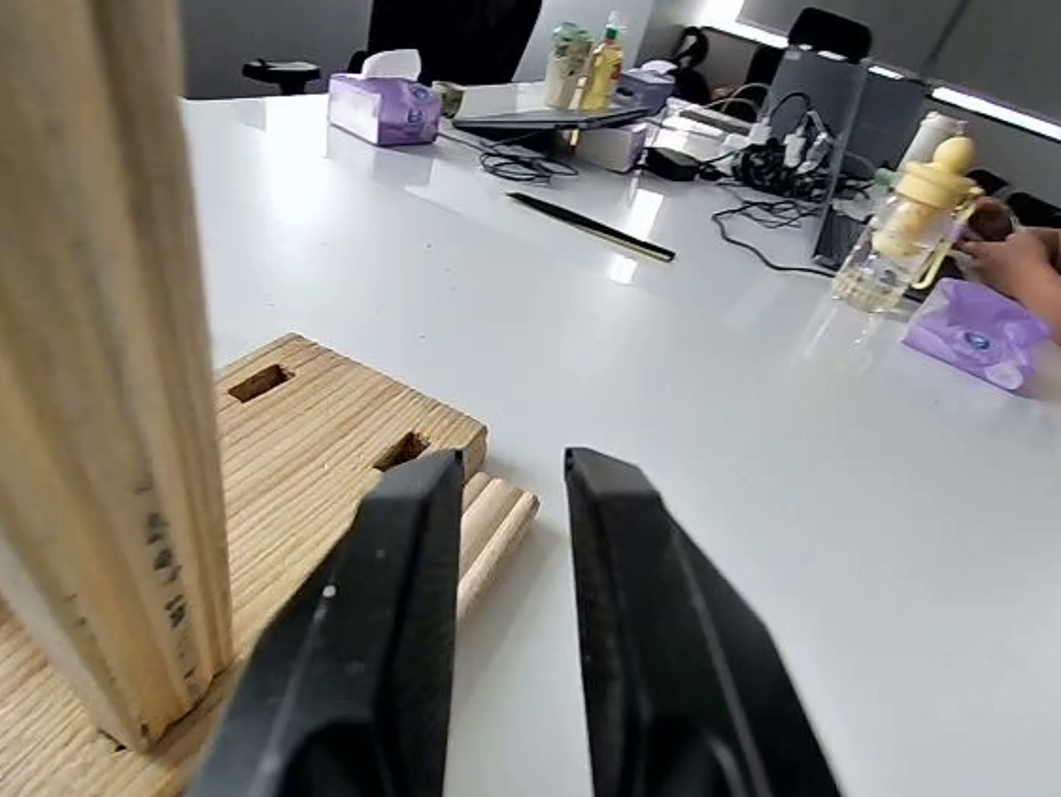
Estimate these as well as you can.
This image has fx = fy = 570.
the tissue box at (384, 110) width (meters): 0.08
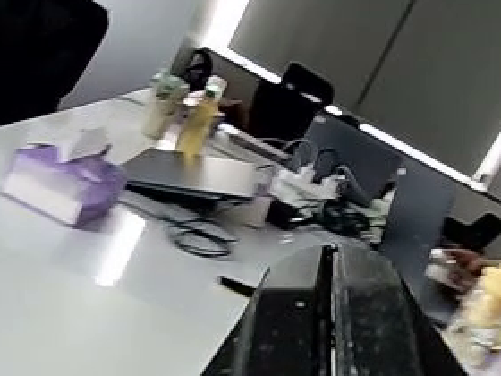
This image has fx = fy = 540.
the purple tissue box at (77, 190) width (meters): 0.07
